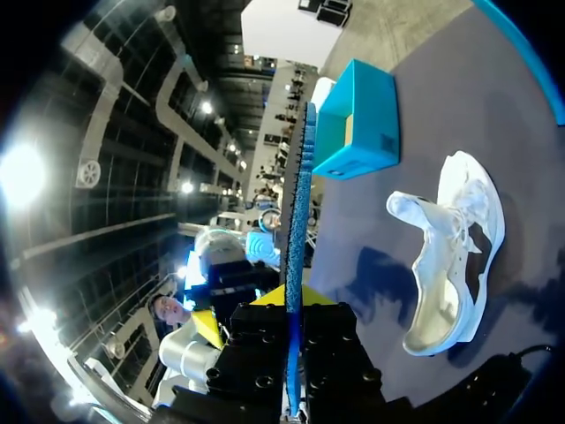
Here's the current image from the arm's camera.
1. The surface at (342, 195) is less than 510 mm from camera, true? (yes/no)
no
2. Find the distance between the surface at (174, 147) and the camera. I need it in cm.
About 519.2 cm from the camera.
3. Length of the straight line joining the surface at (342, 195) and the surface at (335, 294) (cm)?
~38.6 cm
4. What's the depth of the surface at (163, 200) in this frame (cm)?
531.2 cm, roughly.
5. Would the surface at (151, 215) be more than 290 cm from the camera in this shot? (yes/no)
yes
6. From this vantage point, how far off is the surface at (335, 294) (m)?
Depth: 0.641 m.
